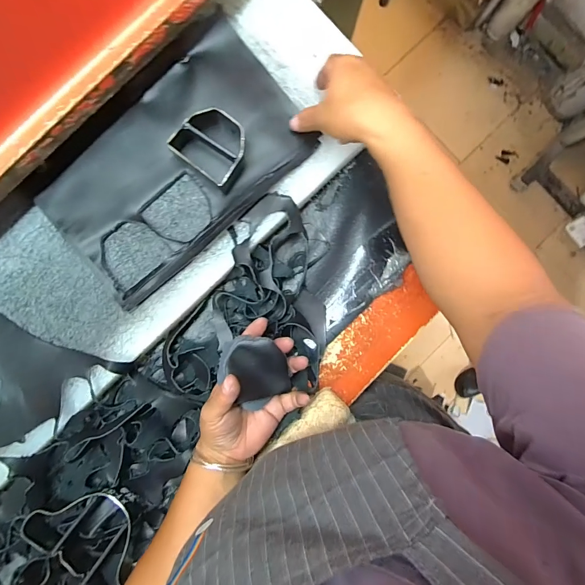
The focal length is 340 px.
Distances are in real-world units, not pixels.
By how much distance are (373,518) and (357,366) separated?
22.6cm

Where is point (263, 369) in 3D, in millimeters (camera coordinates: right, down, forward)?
(-31, 82, 364)

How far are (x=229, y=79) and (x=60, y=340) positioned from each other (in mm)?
356

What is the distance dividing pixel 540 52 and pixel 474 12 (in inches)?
13.46

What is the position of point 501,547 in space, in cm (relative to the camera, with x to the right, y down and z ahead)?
(10.2, 12.5, 16.7)

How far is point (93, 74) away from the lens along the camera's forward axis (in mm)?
324

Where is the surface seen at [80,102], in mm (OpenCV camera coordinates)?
(-205, -183, 331)

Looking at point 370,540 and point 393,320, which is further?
point 393,320

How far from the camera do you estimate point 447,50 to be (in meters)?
1.531

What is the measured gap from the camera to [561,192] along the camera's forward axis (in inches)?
57.32

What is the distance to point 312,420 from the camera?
39.2 centimetres

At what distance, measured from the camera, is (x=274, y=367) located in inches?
14.44

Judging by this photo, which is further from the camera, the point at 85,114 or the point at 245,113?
the point at 245,113

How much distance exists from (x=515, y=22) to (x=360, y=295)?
172.8 cm

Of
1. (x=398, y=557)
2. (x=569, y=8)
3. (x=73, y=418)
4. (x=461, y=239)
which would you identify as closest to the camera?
(x=398, y=557)

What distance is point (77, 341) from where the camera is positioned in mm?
389

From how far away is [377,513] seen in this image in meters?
0.207

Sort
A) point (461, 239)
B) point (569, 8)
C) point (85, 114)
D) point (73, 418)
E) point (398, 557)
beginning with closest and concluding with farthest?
point (398, 557) → point (461, 239) → point (85, 114) → point (73, 418) → point (569, 8)

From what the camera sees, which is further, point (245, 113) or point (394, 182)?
point (245, 113)

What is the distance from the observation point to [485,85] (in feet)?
4.895

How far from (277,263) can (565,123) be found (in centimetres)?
173.6

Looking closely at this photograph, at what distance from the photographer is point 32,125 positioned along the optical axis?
0.316 metres

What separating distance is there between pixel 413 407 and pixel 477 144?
1.438 m
